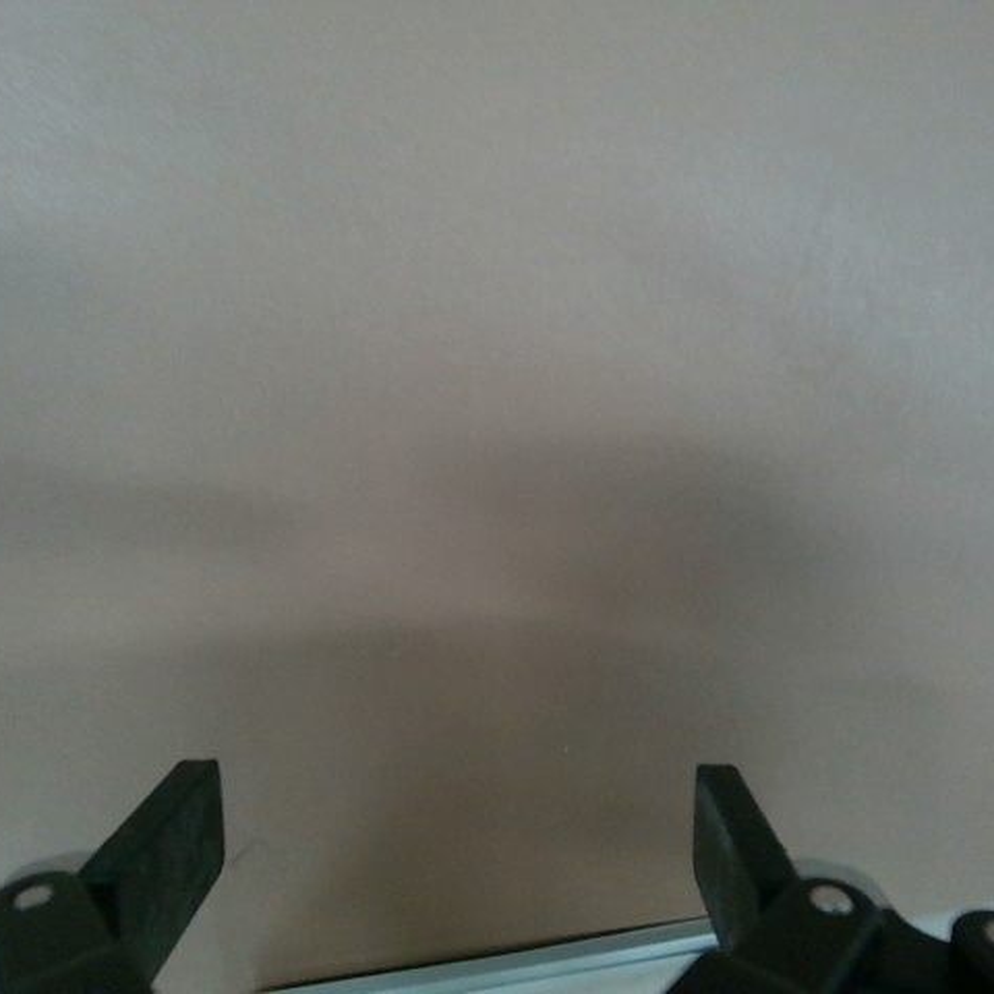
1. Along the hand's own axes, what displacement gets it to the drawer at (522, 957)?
0.7 inches to the right; 7.5 inches down; 9.0 inches forward
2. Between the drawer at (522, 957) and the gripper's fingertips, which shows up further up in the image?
The gripper's fingertips
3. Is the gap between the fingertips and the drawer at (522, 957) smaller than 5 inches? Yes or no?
No
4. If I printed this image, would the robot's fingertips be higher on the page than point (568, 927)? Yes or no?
Yes
